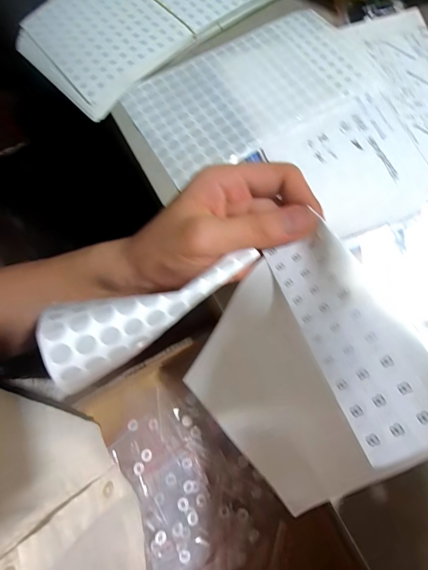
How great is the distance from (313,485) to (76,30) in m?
0.430

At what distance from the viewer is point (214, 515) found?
34.6cm

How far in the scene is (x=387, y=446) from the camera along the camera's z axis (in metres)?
0.150

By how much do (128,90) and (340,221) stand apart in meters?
0.224

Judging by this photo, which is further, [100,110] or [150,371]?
[150,371]

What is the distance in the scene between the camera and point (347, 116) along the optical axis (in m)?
0.296

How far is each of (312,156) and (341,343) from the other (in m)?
0.183

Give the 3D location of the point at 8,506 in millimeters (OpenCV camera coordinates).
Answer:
(-125, 132, 228)

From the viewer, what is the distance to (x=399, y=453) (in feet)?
0.484

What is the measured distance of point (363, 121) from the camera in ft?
0.969

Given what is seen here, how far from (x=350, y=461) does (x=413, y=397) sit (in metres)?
0.078

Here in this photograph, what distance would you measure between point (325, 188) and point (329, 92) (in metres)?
0.101

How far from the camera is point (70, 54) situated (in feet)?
0.994

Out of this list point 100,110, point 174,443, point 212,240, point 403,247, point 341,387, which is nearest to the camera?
point 341,387

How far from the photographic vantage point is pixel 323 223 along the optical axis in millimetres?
191

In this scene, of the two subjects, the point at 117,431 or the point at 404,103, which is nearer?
the point at 404,103

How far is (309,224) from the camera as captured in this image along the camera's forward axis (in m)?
0.195

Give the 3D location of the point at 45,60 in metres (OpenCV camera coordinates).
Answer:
(-0.161, -0.216, 0.303)

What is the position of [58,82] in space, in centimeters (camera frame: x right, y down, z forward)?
(-14.7, -19.4, 30.3)

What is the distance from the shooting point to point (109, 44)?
0.981ft

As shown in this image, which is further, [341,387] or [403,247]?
[403,247]

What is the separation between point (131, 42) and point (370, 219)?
0.273 metres

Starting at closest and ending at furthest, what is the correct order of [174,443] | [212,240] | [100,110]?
[212,240], [100,110], [174,443]
